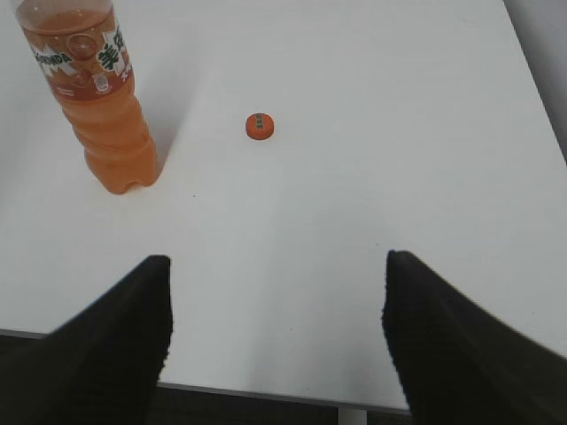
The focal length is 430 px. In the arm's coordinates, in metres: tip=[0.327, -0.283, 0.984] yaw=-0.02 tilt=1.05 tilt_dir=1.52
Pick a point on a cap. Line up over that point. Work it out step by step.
Cap: at (260, 126)
Going straight down, the gripper lands at: (255, 423)
Gap right in the picture ≈ -0.002 m
Gap up in the picture ≈ 0.274 m
Picture right, in the arm's axes = (cos(yaw), sin(yaw)) = (cos(-0.02), sin(-0.02)) = (1.000, -0.020)
Picture up, in the arm's axes = (-sin(yaw), cos(yaw)) = (0.020, 1.000)
Move = gap right × picture right + gap up × picture up = -0.002 × (1.000, -0.020) + 0.274 × (0.020, 1.000) = (0.003, 0.274) m
Target = tip + move = (0.327, -0.283) + (0.003, 0.274) = (0.330, -0.009) m
Distance to move = √(0.003² + 0.274²) = 0.274 m
Lined up before moving (within 0.02 m)? 0.274 ≥ 0.02, so no
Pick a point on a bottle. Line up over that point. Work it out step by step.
Bottle: at (93, 97)
Going straight down, the gripper lands at: (255, 423)
Gap right in the picture ≈ -0.127 m
Gap up in the picture ≈ 0.200 m
Picture right, in the arm's axes = (cos(yaw), sin(yaw)) = (cos(-0.02), sin(-0.02)) = (1.000, -0.020)
Picture up, in the arm's axes = (-sin(yaw), cos(yaw)) = (0.020, 1.000)
Move = gap right × picture right + gap up × picture up = -0.127 × (1.000, -0.020) + 0.200 × (0.020, 1.000) = (-0.123, 0.203) m
Target = tip + move = (0.327, -0.283) + (-0.123, 0.203) = (0.204, -0.080) m
Distance to move = √((-0.123)² + 0.203²) = 0.237 m
Lined up before moving (within 0.02 m)? 0.237 ≥ 0.02, so no
